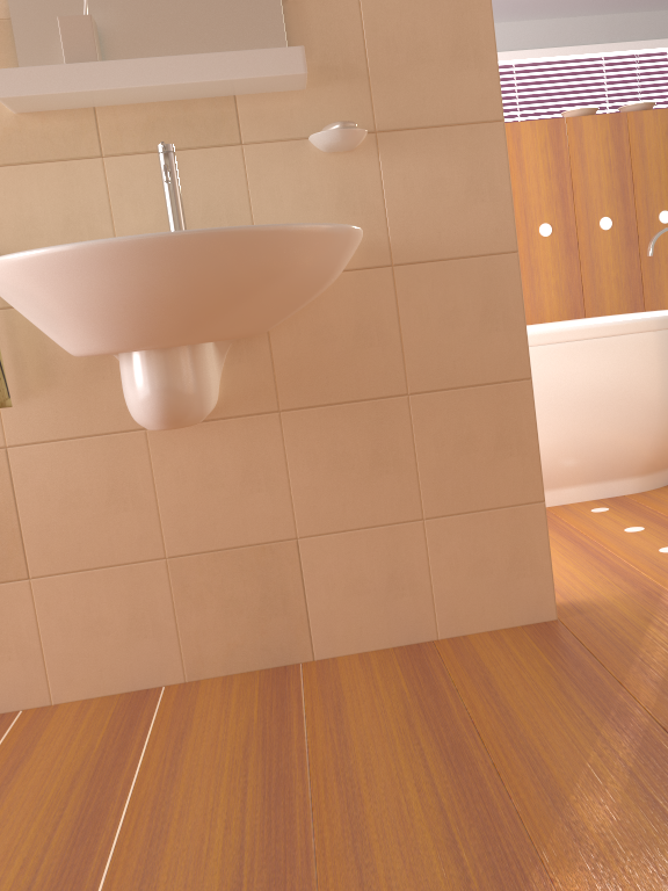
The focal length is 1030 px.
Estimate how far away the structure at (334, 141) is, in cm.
202.1
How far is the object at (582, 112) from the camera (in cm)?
465.5
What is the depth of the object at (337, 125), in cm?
202.0
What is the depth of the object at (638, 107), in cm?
469.7
